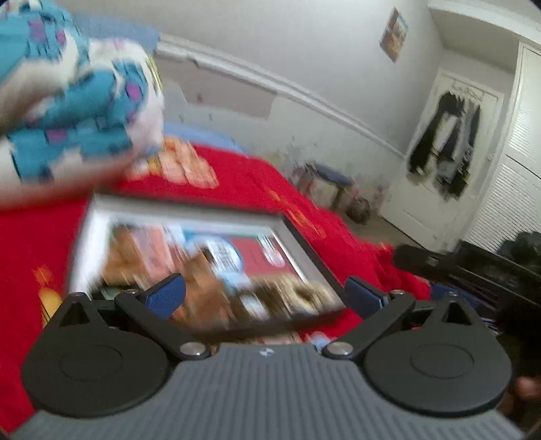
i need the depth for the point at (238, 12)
37.0 inches
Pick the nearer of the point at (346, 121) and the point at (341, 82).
the point at (341, 82)
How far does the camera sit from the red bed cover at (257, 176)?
28.1 inches
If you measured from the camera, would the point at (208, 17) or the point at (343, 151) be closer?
the point at (208, 17)
